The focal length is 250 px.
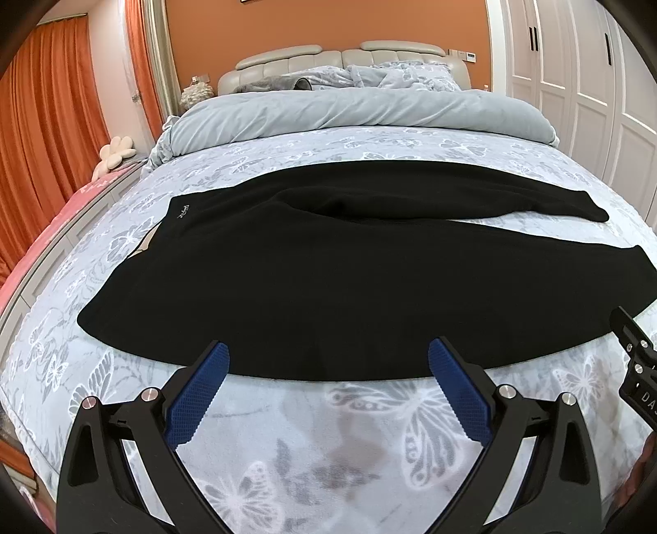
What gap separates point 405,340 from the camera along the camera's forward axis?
18.5cm

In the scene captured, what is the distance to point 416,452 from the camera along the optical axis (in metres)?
0.13

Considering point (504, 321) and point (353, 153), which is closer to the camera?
point (504, 321)

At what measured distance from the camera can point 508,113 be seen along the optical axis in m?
0.63

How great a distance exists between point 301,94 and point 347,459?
108.5 cm

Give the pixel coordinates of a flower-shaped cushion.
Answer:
[117,150]

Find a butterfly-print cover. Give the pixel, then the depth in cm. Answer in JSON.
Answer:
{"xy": [329, 444], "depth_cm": 14.0}

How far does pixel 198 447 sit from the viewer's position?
0.449 ft

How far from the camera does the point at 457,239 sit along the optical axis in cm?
26.0

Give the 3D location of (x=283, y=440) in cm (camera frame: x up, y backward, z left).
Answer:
(-11.9, -14.4, 3.0)

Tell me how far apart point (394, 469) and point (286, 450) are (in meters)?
0.07

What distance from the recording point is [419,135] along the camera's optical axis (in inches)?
25.49

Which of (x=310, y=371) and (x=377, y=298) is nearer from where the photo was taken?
(x=310, y=371)

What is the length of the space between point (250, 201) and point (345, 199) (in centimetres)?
14.8

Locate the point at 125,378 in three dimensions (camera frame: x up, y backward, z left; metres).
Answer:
(-0.115, -0.180, 0.209)

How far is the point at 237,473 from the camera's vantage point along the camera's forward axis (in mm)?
124

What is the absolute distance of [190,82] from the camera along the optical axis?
1.54 m

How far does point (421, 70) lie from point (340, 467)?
1663 mm

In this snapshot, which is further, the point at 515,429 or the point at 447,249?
the point at 447,249
